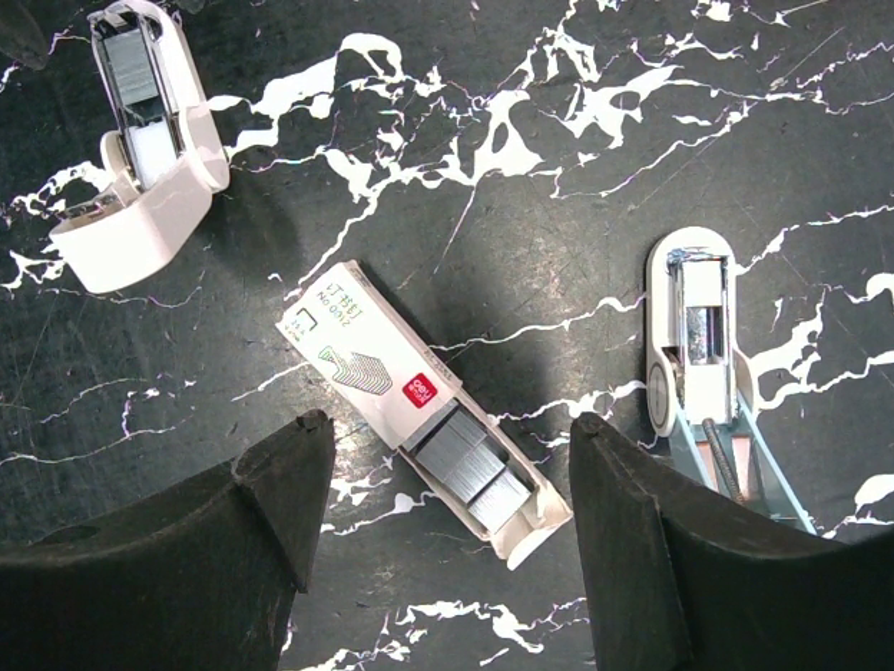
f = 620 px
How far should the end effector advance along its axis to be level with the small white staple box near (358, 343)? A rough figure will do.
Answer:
around 4 centimeters
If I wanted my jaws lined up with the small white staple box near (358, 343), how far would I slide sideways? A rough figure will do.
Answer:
left: 3 centimeters
